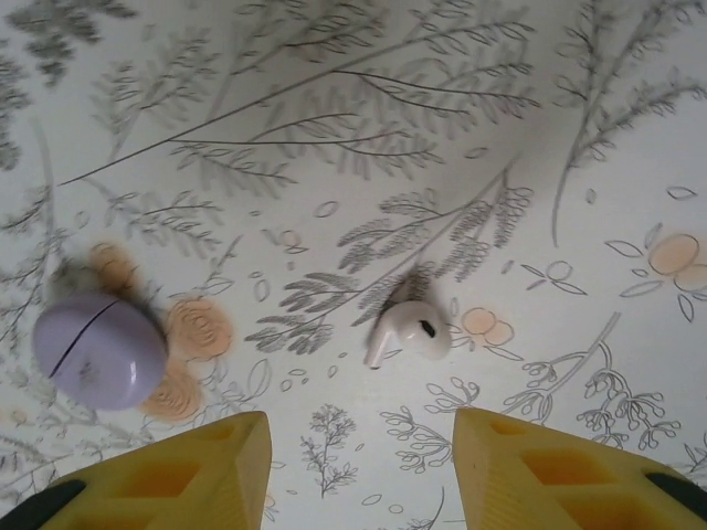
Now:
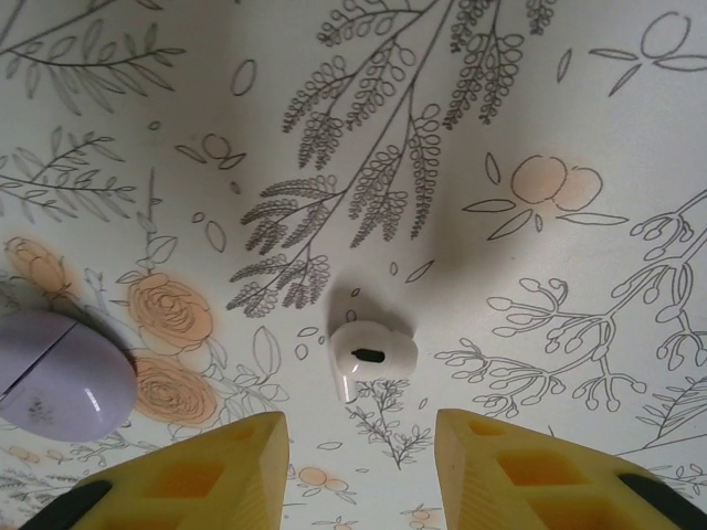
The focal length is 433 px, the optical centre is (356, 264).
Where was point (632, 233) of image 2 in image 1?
[523, 368]
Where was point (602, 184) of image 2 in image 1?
[513, 335]
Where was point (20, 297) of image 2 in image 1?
[81, 283]
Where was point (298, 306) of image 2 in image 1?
[298, 353]
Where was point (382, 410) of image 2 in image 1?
[328, 445]
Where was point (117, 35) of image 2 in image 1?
[258, 160]
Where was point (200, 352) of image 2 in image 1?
[207, 365]
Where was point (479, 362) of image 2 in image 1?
[409, 426]
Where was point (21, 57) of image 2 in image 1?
[187, 147]
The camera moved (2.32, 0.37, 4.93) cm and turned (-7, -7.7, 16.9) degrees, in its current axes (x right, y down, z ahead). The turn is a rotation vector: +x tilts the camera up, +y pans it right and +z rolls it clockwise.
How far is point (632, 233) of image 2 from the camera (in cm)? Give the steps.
In image 1: (523, 368)
Lens distortion: small
With the camera's turn undone = (523, 368) rotated by (7, 7.7, -16.9) degrees = (607, 255)
Parallax in x = 607 - 632 = -25 px
Pixels from centre = 607 - 356 = 251 px
Depth = (focal length · move right - pixels from centre · move ahead) / parallax = (433 · 2.32 - 251 · 4.93) / (-25) = (1004.56 - 1237.43) / (-25) = -232.87 / (-25) = 9.3 cm
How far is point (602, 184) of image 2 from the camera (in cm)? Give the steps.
In image 1: (513, 335)
Lens distortion: small
With the camera's turn undone = (513, 335) rotated by (7, 7.7, -16.9) degrees = (588, 225)
Parallax in y = 225 - 184 = 41 px
Pixels from centre = 225 - 264 = -39 px
Depth = (focal length · move down - pixels from centre · move ahead) / parallax = (433 · 0.37 - (-39) · 4.93) / 41 = (160.21 - (-192.27)) / 41 = 352.48 / 41 = 8.6 cm
